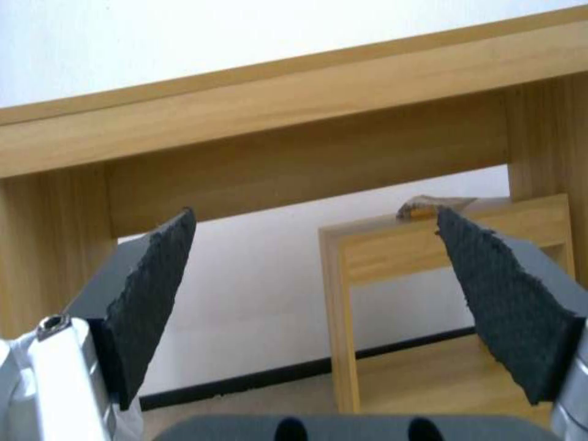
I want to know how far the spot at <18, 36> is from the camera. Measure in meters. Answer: 1.162 m
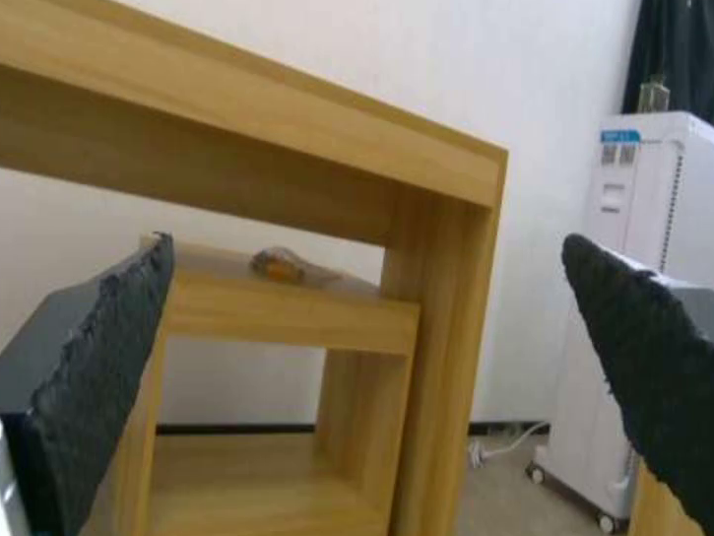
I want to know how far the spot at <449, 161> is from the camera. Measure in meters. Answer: 0.977 m
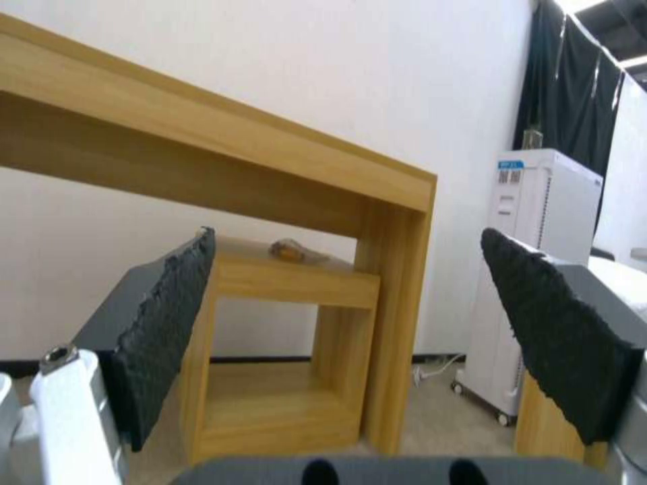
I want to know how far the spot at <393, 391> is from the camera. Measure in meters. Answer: 1.162 m
